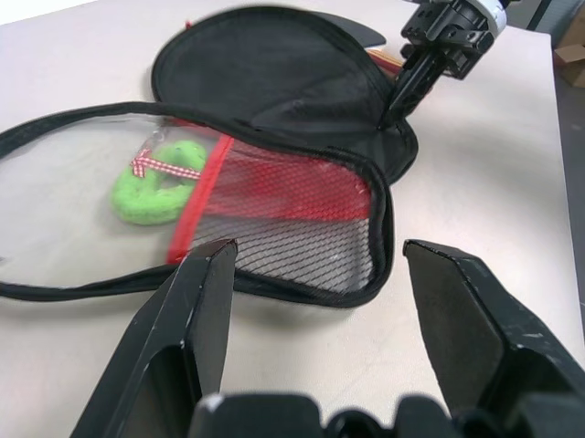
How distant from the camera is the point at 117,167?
0.24 metres

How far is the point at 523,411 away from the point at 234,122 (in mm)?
264

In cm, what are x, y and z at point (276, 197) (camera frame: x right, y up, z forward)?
(-1.0, 1.5, 23.0)

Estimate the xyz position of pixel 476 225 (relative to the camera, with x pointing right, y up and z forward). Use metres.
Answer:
(0.128, -0.004, 0.249)

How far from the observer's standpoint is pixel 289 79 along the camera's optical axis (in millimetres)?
339

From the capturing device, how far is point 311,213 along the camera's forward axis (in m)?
0.23

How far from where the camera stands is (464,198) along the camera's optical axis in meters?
0.27

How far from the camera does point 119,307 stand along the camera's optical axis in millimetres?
175

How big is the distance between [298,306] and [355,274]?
0.123 feet

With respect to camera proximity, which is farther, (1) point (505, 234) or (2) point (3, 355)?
(1) point (505, 234)

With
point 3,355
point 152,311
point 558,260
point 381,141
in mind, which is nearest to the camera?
point 152,311

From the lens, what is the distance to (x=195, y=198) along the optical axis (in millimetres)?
216

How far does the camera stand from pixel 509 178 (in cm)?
29.2

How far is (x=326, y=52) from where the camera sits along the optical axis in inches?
14.35

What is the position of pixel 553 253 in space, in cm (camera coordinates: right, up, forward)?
(17.5, -2.2, 23.9)

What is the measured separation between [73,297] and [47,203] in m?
0.08

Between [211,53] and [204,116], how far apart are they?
0.12 meters

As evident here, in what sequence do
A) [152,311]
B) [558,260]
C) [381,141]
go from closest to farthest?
1. [152,311]
2. [558,260]
3. [381,141]

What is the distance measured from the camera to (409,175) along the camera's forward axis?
10.95 inches

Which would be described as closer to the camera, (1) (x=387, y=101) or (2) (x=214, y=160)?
(2) (x=214, y=160)

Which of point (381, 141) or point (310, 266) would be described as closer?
point (310, 266)

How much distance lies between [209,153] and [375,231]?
0.12 meters

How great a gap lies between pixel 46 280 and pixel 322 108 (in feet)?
0.77
